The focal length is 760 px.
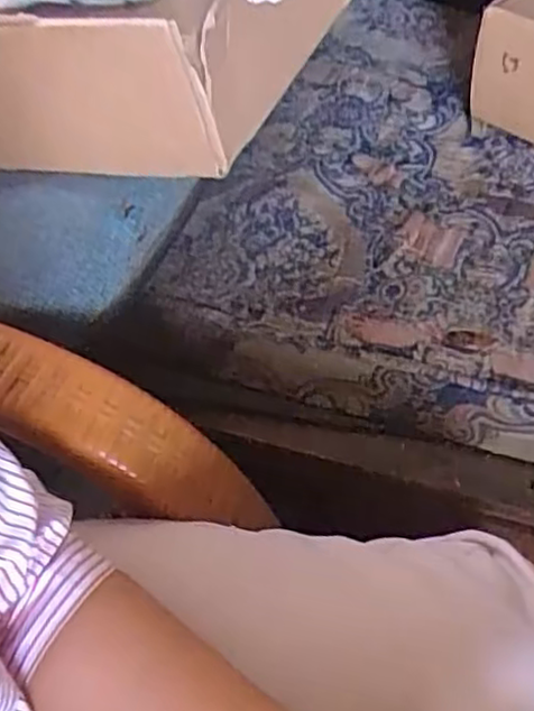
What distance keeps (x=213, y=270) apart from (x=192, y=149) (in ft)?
0.53

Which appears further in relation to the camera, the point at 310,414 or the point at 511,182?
the point at 511,182

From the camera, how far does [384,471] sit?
55.8cm

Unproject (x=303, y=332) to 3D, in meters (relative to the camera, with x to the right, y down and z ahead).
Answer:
(0.028, -0.017, 0.579)

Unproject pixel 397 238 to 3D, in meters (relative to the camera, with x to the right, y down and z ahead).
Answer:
(0.107, -0.095, 0.623)

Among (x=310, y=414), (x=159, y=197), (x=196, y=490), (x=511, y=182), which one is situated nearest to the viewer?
(x=196, y=490)

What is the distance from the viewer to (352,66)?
0.77 m

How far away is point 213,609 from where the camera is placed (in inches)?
15.09

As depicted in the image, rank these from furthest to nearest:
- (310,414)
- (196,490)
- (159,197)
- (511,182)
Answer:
(511,182), (310,414), (159,197), (196,490)

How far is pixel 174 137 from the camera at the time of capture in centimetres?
45.6

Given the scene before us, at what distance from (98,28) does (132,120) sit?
0.05 meters

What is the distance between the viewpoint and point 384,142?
702 millimetres

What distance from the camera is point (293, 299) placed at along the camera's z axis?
59.8 centimetres

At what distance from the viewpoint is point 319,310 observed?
0.59 m

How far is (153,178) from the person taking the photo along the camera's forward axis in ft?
1.70

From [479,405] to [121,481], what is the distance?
0.26 metres

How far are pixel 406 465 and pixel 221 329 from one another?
174mm

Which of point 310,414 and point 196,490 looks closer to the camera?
point 196,490

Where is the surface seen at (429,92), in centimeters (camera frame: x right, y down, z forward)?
(15.8, -25.5, 74.8)

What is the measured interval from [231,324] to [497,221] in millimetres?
233

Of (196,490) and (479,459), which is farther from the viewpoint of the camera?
(479,459)

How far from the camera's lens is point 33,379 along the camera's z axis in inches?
16.73

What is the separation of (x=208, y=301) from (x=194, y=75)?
20.2 cm
